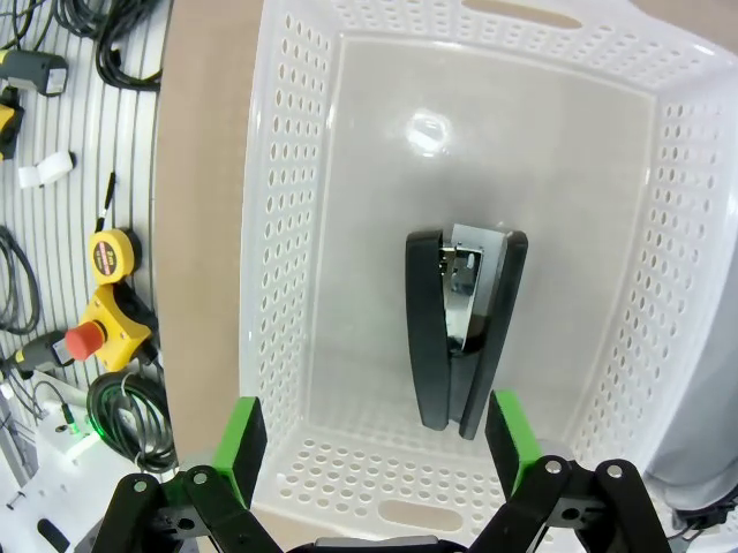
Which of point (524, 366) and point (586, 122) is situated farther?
point (524, 366)

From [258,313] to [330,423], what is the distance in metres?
0.123

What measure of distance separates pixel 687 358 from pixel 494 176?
13.9cm

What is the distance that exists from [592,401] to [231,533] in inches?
9.22

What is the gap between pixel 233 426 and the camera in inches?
4.93

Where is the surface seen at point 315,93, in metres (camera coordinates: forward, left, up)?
(0.201, 0.028, 0.098)

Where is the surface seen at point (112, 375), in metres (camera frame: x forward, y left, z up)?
(0.473, 0.340, -0.121)

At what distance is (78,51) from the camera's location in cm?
37.6

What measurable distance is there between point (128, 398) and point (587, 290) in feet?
1.759

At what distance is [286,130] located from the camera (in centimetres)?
18.5

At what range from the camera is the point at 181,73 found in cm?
23.4

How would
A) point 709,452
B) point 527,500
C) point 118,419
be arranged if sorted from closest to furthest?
point 527,500 → point 709,452 → point 118,419

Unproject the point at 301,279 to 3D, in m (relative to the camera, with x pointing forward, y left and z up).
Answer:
(0.240, 0.039, 0.003)

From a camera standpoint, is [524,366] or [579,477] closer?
[579,477]

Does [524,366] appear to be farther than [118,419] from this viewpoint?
No

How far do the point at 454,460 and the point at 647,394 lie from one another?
140mm

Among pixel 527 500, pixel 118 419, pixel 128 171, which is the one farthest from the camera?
pixel 118 419

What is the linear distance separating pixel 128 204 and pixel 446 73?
1.267 ft

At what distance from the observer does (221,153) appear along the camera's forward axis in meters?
0.245

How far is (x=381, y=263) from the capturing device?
244 millimetres

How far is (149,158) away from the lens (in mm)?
401

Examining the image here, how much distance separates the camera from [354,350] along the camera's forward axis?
0.263 metres

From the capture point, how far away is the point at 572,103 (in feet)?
0.639
